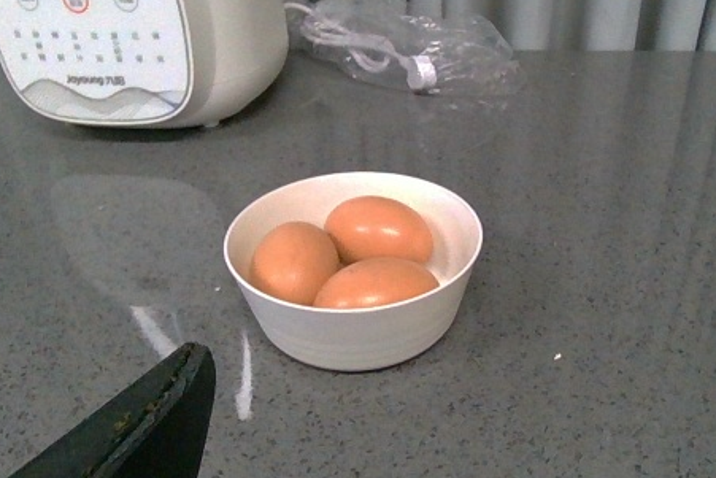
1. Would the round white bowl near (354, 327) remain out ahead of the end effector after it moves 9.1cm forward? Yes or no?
yes
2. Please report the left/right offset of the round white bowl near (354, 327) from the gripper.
2.9cm to the left
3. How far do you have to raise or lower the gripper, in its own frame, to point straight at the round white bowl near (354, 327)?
9.3cm down
